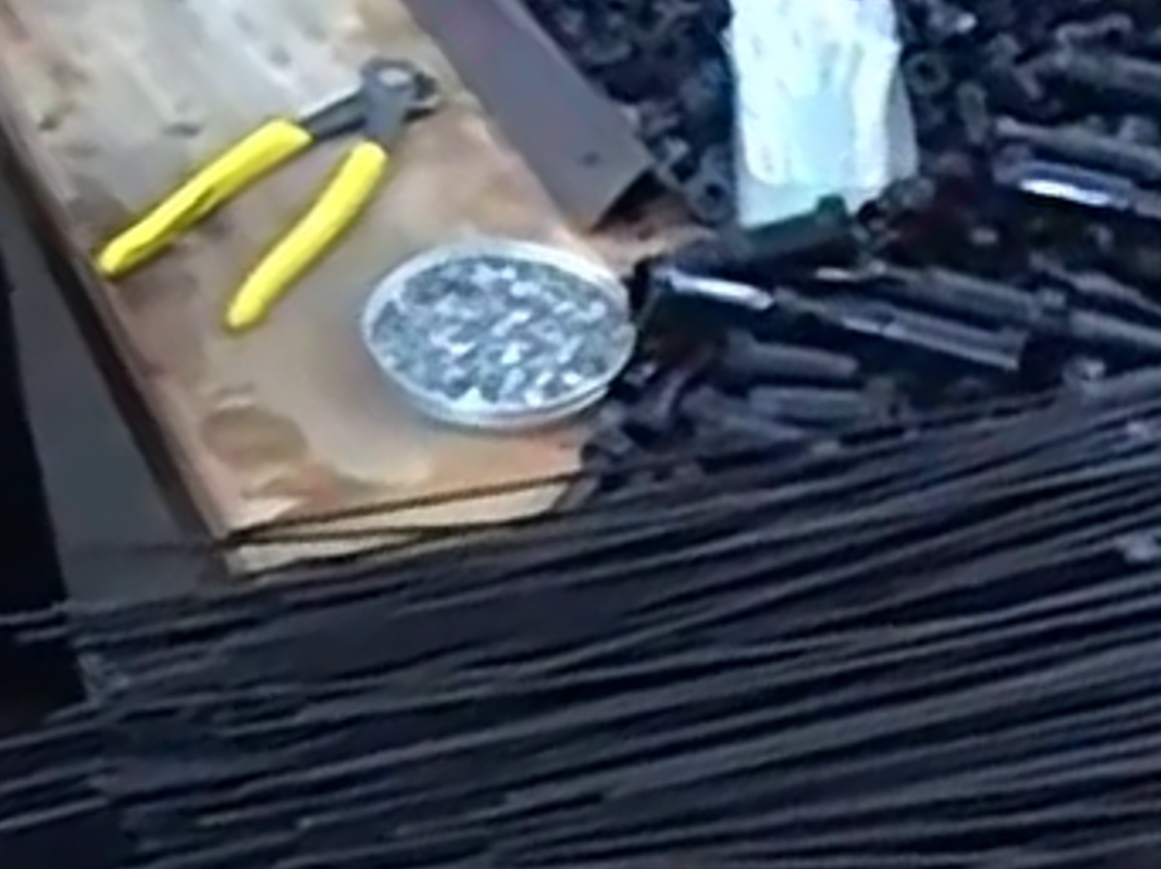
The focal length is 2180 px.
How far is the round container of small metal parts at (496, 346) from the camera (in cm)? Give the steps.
Edge pixels: (359, 335), (635, 335)
Actual span across the view ≈ 9.5 cm
Span in the image = 635 - 359 = 276 px
Distance from the camera = focal length · actual span / span in the image = 2180 · 9.5 / 276 = 75.0 cm
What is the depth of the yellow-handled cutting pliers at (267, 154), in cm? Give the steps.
Edge pixels: (116, 280), (393, 62)
Actual span across the view ≈ 13.2 cm
Span in the image = √((393 - 116)² + (280 - 62)²) = 352 px
Distance from the camera = focal length · actual span / span in the image = 2180 · 13.2 / 352 = 81.8 cm
